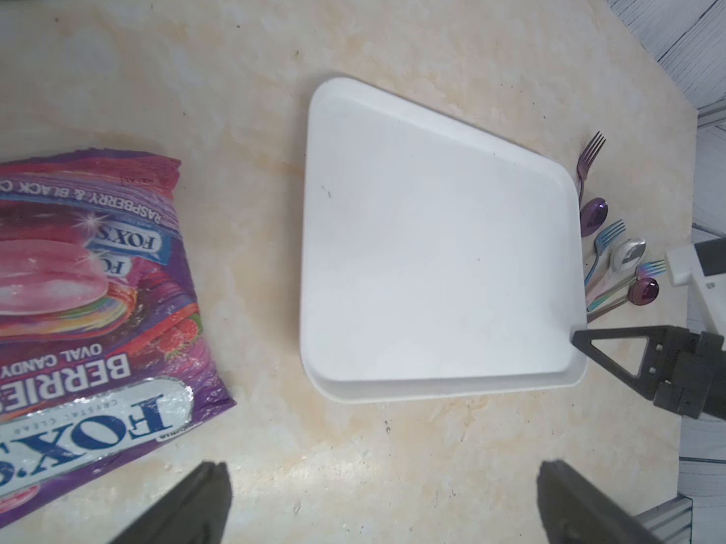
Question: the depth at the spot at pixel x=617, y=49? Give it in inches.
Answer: Approximately 19.3 inches.

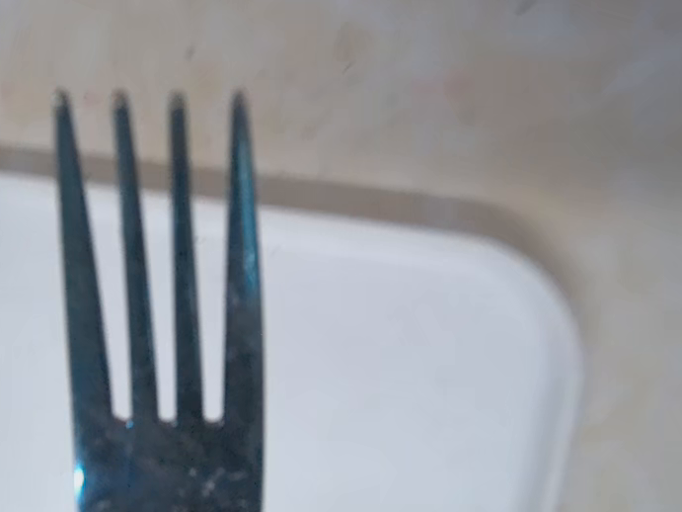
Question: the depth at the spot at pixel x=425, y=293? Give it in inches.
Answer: Approximately 8.3 inches.

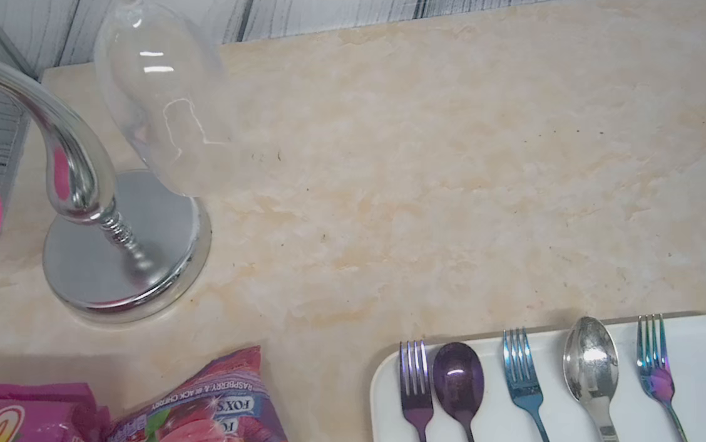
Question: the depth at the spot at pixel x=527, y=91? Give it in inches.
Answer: Approximately 19.2 inches.

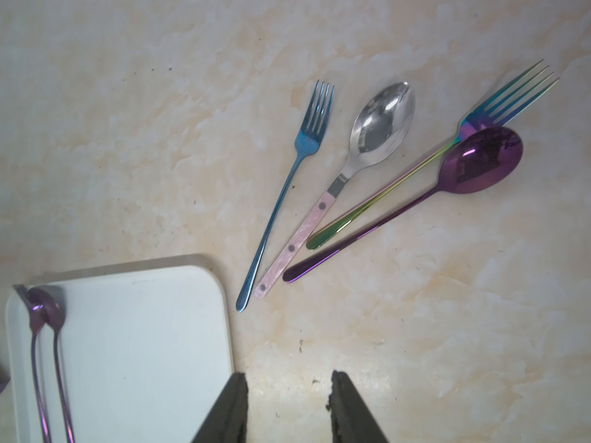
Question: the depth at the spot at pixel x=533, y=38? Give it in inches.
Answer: Approximately 7.8 inches.

